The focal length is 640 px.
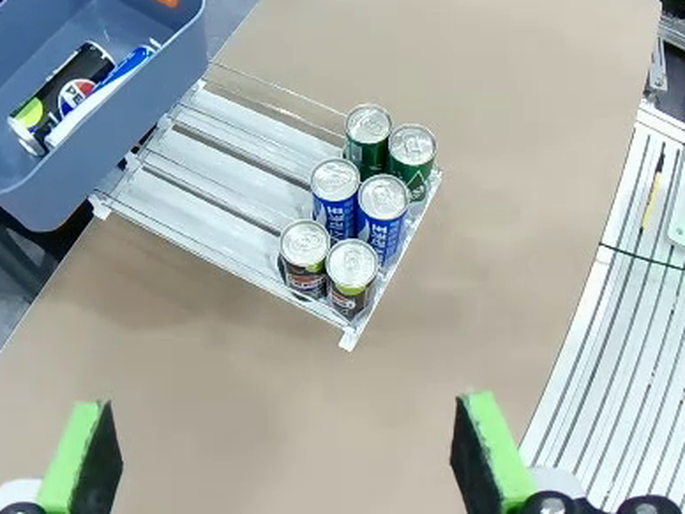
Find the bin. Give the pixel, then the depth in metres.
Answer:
[32,20], 0.606 metres

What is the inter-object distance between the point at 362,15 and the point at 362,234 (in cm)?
41.4

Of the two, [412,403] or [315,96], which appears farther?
[315,96]

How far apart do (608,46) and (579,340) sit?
448 mm

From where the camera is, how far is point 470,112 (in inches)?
33.18

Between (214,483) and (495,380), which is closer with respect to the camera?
(214,483)

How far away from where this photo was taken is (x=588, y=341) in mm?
855

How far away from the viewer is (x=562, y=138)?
2.718ft

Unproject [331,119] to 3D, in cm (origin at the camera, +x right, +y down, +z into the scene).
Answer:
(-1.4, -18.4, 83.8)

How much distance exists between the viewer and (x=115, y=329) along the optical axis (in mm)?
728

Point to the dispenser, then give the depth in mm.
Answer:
(232, 143), 820 mm

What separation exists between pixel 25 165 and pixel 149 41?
195 millimetres

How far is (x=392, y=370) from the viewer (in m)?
0.713

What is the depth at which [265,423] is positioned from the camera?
690mm

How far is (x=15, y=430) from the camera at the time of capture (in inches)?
26.62

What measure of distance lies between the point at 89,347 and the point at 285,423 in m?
0.254

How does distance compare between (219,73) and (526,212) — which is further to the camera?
(219,73)

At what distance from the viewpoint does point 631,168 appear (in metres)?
0.968

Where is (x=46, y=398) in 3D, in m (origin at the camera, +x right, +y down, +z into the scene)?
(-0.351, 0.175, 0.693)
